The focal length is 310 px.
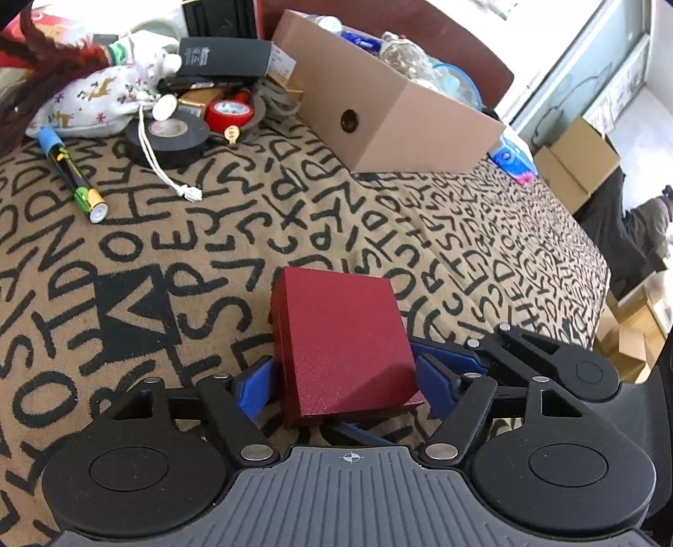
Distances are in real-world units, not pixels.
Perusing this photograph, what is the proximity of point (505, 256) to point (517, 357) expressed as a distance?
9.86 inches

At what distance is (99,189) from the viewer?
16.5 centimetres

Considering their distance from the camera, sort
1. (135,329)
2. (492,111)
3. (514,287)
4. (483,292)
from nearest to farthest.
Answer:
(135,329) < (483,292) < (514,287) < (492,111)

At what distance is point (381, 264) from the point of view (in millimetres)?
254

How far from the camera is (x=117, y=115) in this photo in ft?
0.572

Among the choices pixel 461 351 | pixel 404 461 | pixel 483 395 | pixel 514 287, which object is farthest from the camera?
pixel 514 287

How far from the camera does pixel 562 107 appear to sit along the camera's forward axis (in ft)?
3.627

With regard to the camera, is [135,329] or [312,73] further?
[312,73]

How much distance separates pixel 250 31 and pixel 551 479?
47.2 centimetres

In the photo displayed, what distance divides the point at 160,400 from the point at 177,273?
0.359ft

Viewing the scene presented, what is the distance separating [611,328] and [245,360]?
1755mm

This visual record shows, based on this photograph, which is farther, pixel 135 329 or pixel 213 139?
pixel 213 139

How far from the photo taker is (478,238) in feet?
1.196

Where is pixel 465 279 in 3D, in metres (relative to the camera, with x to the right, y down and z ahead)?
(0.115, -0.006, 0.293)

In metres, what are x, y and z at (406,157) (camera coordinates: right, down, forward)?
(0.070, -0.154, 0.351)

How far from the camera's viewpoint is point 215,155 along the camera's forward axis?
23.9 cm

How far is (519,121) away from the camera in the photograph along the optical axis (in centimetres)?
101.1

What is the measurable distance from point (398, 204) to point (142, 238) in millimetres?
249

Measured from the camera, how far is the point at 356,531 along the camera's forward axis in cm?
4.0

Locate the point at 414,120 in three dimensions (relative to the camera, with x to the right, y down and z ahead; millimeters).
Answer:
(69, -172, 292)

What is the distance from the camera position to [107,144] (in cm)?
19.1

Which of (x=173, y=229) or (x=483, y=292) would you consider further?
(x=483, y=292)

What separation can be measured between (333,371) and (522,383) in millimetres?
97
